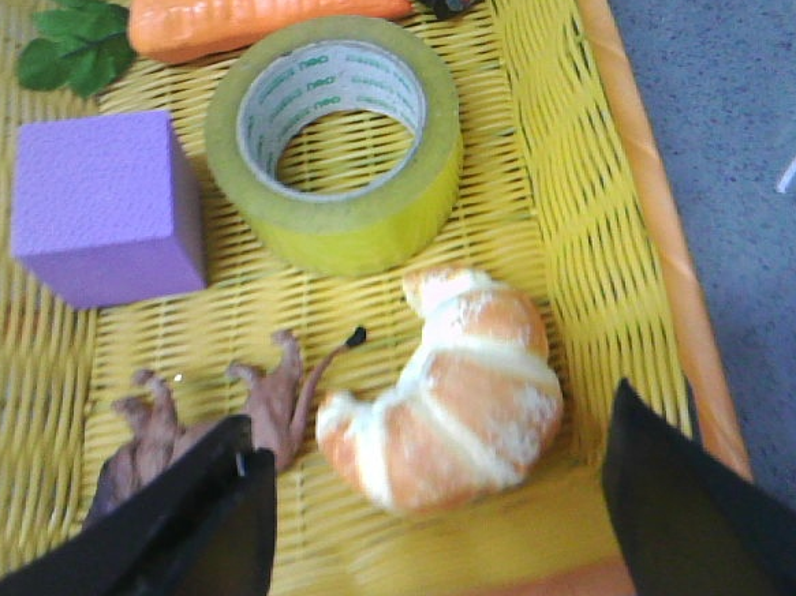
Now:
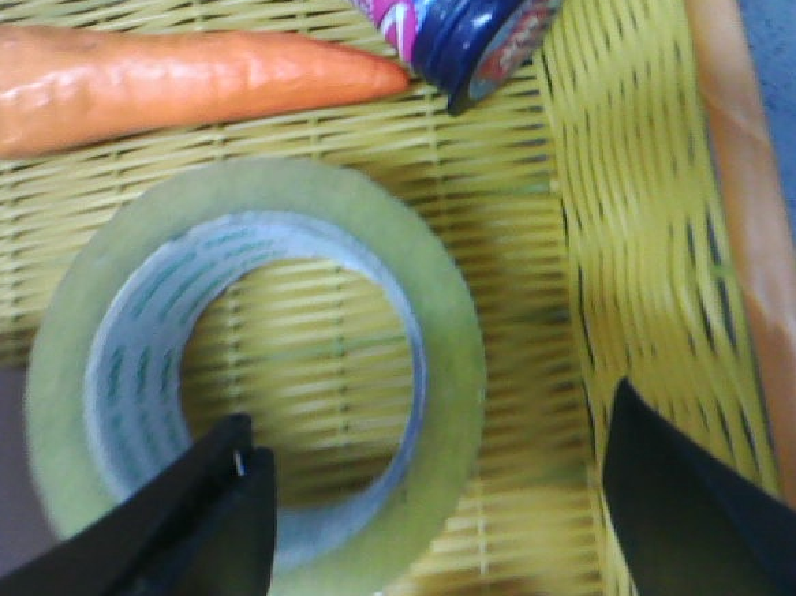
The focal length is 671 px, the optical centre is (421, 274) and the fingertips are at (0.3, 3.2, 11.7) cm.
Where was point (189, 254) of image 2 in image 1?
[291, 69]
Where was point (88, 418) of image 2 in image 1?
[238, 139]
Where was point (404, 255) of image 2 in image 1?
[415, 56]
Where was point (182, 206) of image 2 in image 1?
[288, 40]
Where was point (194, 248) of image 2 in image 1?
[294, 66]
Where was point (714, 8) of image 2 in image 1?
out of view
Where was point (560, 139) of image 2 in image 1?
[502, 35]
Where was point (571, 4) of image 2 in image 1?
out of view
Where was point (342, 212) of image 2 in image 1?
[377, 36]
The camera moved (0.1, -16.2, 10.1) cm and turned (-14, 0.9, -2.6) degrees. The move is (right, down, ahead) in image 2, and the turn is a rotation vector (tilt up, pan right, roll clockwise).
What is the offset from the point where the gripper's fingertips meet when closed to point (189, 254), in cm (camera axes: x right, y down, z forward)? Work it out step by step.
Match in image 1: (291, 69)
Lens distortion: small
With the camera's turn undone = (291, 69) rotated by (14, -0.9, 2.6) degrees = (279, -137)
Disparity in y = -137 - 254 = -391 px
Pixels from centre = -137 - 274 = -411 px
Depth = (focal length · move down - pixels from centre · move ahead) / disparity = (671 · (-16.2) - (-411) · 10.1) / (-391) = (-10870.2 - (-4151.1)) / (-391) = -6719.1 / (-391) = 17.2 cm
Right of the camera = (x - centre x) · depth / focal length = (189 - 421) · 17.2 / 671 = -5.9 cm
Down from the camera = (y - centre y) · depth / focal length = (254 - 274) · 17.2 / 671 = -0.5 cm
Offset = (right, down, depth) - fingertips = (-5.9, -0.5, 17.2) - (0.3, 3.2, 11.7) = (-6.2, -3.7, 5.5) cm
Is that point where the fingertips would close? no
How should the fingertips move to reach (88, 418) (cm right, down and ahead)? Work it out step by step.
Match in image 1: (238, 139)
Lens distortion: small
With the camera's turn undone = (238, 139) rotated by (14, -0.9, 2.6) degrees = (221, -55)
Disparity in y = -55 - 418 = -473 px
Pixels from centre = -55 - 274 = -329 px
Depth = (focal length · move down - pixels from centre · move ahead) / disparity = (671 · (-16.2) - (-329) · 10.1) / (-473) = (-10870.2 - (-3322.9)) / (-473) = -7547.3 / (-473) = 16.0 cm
Right of the camera = (x - centre x) · depth / focal length = (88 - 421) · 16.0 / 671 = -7.9 cm
Down from the camera = (y - centre y) · depth / focal length = (418 - 274) · 16.0 / 671 = 3.4 cm
Offset = (right, down, depth) - fingertips = (-7.9, 3.4, 16.0) - (0.3, 3.2, 11.7) = (-8.2, 0.2, 4.3) cm
Is that point where the fingertips would close? no
